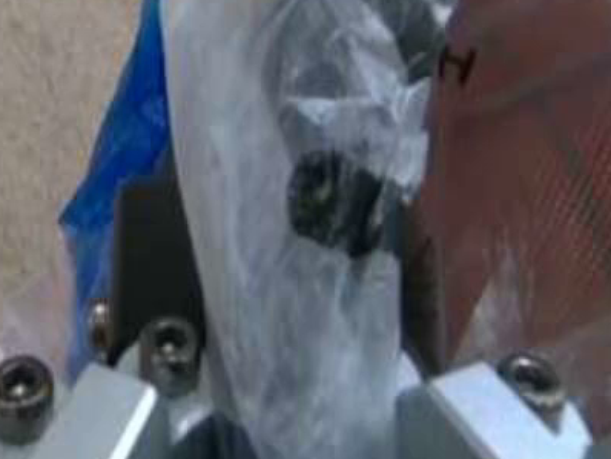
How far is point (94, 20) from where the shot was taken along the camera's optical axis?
42.1 centimetres

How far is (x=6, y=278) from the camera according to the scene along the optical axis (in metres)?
0.368

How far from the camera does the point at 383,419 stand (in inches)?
3.83

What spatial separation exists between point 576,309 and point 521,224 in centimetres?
2.4

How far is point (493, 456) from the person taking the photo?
83 mm

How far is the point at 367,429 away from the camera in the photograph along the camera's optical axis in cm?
9.6

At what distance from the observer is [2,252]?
1.211ft

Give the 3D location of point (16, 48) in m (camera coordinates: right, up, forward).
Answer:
(-0.160, 0.075, 0.392)

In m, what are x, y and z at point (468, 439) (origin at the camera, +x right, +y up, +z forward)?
(0.017, -0.017, 0.086)

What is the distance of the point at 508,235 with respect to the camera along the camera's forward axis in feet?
0.804

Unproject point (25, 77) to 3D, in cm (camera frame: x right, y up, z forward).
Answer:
(-15.4, 6.3, 39.2)

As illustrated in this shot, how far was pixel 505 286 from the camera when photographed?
248 millimetres

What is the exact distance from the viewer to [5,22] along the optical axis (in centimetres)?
39.1
